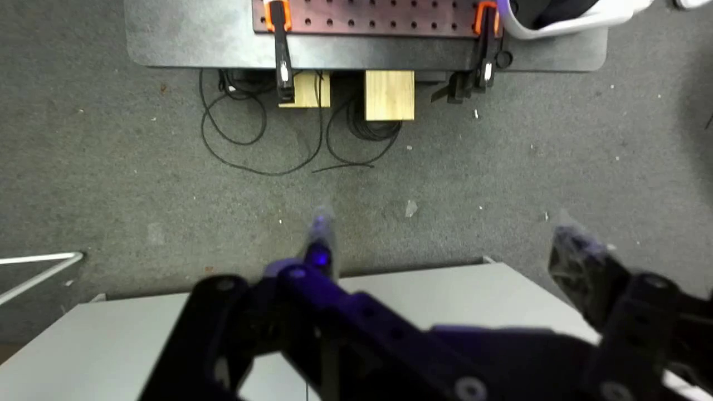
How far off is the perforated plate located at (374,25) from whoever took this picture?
The perforated plate located at (374,25) sits about 44.1 centimeters away.
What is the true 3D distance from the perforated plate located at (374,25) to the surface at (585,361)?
Best guess: 42.5 centimeters.
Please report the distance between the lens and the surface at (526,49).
46.1 centimeters from the camera.
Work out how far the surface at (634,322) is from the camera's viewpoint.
9.0 centimeters.
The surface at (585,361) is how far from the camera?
Looks like 7.9 centimeters.
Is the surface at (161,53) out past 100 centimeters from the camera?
no
